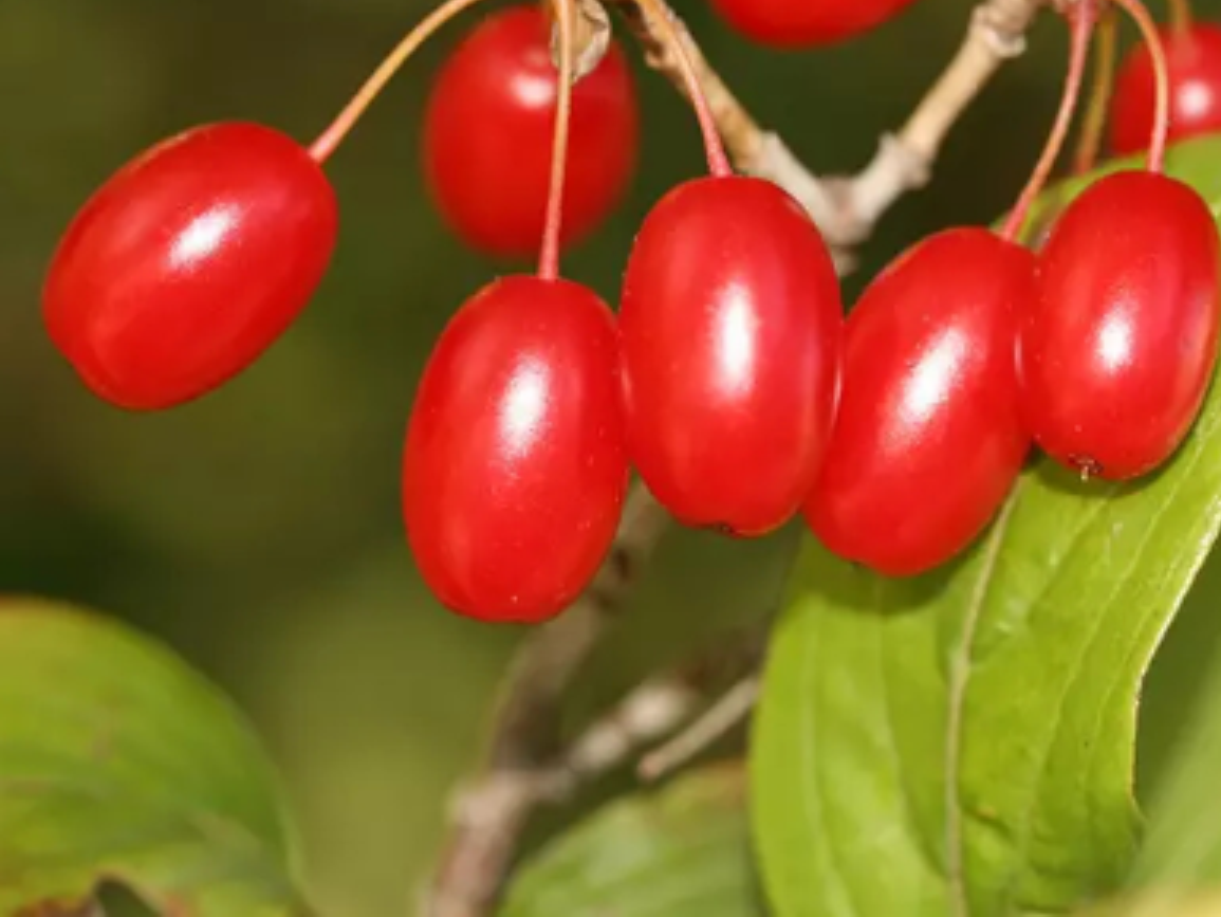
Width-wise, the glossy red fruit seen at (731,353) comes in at 0.009 m.
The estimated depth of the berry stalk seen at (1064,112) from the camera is 0.139 m.
